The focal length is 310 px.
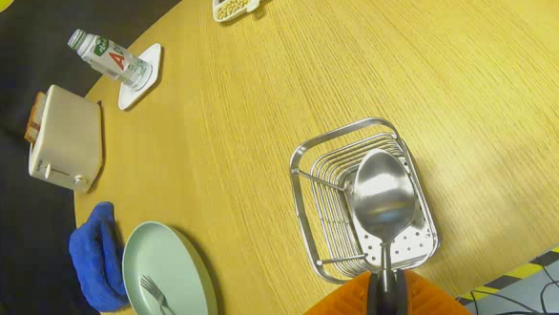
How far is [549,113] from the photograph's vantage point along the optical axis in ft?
0.607

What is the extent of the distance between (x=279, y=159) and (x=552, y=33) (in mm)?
328

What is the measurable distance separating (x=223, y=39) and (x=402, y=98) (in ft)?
1.122

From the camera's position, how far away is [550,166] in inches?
6.87

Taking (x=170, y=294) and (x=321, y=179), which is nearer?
(x=321, y=179)

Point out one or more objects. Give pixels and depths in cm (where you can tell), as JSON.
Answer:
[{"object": "blue cloth", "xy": [96, 256]}, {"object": "white coaster", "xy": [134, 94], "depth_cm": 59.1}, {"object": "holder", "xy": [320, 218]}, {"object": "fork", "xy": [166, 313], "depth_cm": 37.5}, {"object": "spoon", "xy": [383, 199]}, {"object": "table", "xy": [496, 64], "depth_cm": 22.7}]

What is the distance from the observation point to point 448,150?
0.758ft

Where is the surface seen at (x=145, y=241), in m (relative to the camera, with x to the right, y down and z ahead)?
(-0.208, 0.134, 0.419)

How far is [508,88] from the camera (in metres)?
0.214

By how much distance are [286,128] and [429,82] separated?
16.1 cm

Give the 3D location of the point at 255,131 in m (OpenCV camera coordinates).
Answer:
(-0.030, -0.035, 0.370)

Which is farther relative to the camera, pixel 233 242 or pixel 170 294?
pixel 170 294

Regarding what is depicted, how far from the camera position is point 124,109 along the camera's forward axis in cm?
60.4

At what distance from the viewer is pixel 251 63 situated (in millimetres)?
420

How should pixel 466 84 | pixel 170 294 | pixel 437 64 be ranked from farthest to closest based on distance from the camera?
pixel 170 294, pixel 437 64, pixel 466 84

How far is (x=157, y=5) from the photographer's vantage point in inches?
26.62

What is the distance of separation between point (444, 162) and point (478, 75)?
10.4cm

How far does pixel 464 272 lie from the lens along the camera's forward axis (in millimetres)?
194
